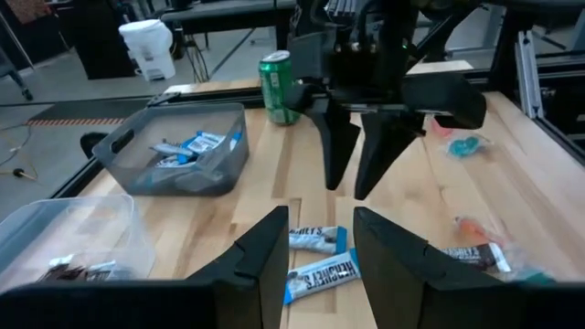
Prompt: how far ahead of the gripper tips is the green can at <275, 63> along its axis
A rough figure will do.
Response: 42 centimetres.

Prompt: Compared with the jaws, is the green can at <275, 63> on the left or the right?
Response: Left.

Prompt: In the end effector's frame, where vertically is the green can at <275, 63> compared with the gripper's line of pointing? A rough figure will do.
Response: 5 centimetres up.

